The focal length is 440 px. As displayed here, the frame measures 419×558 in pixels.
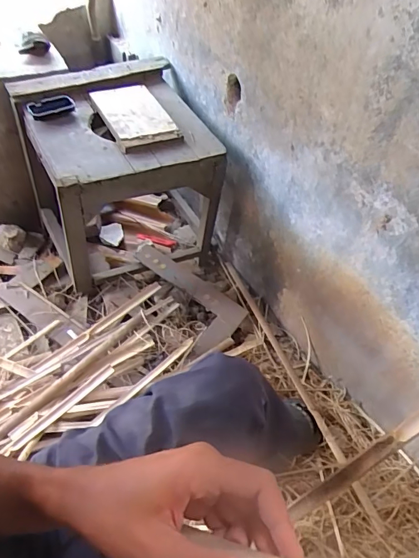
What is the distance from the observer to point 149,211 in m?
1.497

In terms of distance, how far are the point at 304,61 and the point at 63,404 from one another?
86.4cm

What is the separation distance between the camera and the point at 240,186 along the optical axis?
1.180m

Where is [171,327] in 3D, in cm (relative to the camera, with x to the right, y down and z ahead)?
(-9.8, 12.7, 113.5)

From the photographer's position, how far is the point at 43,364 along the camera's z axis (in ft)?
3.474

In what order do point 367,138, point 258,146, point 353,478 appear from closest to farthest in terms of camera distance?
1. point 353,478
2. point 367,138
3. point 258,146

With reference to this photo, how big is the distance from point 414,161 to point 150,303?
30.45 inches

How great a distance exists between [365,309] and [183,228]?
0.718m

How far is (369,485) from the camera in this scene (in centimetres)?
93.4

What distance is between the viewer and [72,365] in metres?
1.054

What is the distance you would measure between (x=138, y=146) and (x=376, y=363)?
733 mm

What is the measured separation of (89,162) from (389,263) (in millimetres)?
677

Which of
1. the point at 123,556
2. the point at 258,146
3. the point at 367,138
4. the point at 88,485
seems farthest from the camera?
the point at 258,146

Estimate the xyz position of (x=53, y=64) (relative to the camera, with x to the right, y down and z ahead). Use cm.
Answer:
(-42.1, -57.7, 118.7)

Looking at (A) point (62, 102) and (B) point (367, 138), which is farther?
(A) point (62, 102)

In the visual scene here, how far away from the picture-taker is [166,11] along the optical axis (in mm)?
1188

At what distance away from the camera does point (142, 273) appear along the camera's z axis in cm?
130.8

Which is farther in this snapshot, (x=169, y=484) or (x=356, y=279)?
(x=356, y=279)

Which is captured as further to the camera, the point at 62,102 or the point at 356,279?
the point at 62,102

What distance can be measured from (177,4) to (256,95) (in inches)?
15.40

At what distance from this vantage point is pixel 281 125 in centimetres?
94.2

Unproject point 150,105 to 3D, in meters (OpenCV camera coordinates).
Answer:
(-0.152, -0.447, 1.135)

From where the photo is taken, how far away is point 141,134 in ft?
3.456
